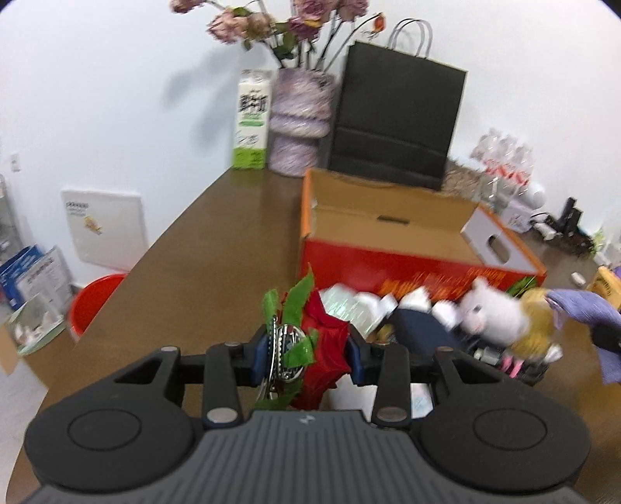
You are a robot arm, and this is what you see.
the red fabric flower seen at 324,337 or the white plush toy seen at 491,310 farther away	white plush toy
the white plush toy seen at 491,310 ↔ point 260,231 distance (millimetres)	320
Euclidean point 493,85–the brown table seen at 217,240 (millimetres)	762
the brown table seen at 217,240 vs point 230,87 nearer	brown table seen at 217,240
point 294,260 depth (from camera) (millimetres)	367
